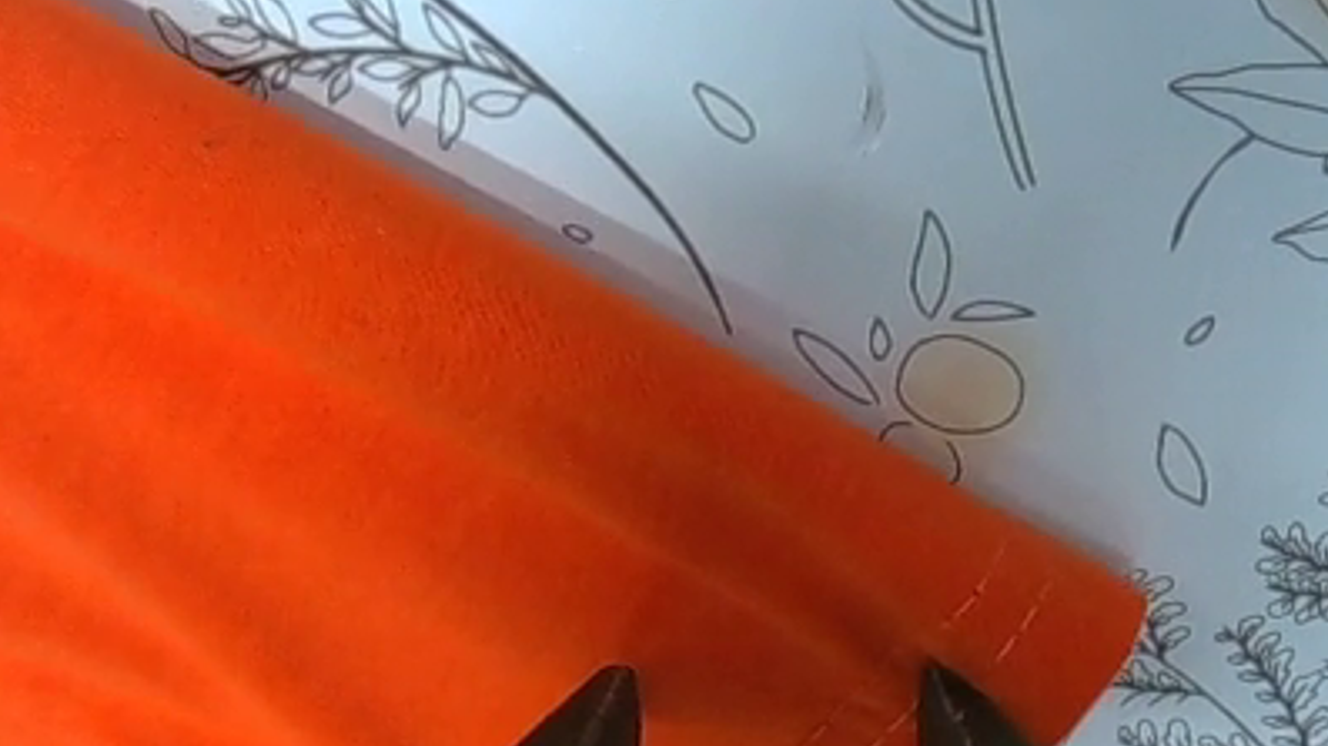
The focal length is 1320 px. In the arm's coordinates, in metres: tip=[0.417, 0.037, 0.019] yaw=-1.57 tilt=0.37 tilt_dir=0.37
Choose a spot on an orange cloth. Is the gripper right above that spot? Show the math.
Orange cloth: pixel (188, 490)
Where the gripper would land: (778, 680)
Offset right in the picture ≈ -0.068 m
Offset up in the picture ≈ 0.020 m
Picture right, in the arm's axes = (cos(yaw), sin(yaw)) = (cos(-1.57), sin(-1.57)) = (0.001, -1.000)
Picture up, in the arm's axes = (-sin(yaw), cos(yaw)) = (1.000, 0.001)
Move = offset right × picture right + offset up × picture up = -0.068 × (0.001, -1.000) + 0.020 × (1.000, 0.001) = (0.020, 0.068) m
Target = tip + move = (0.417, 0.037) + (0.020, 0.068) = (0.437, 0.105) m
Distance to move = √(0.020² + 0.068²) = 0.071 m
Lined up (within 0.02 m)? 0.071 ≥ 0.02, so no
